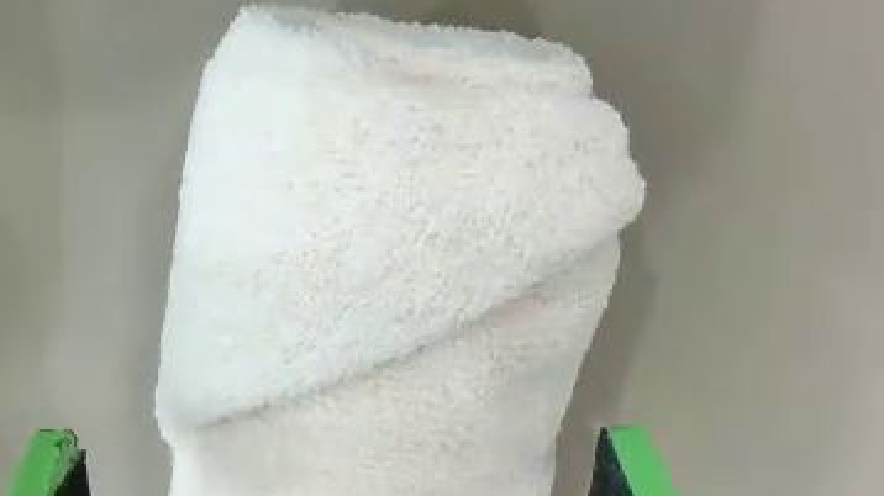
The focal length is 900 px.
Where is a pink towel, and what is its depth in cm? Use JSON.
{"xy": [393, 312], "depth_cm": 12.4}
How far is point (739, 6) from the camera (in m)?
0.161
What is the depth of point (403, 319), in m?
0.124
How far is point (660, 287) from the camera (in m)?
0.180
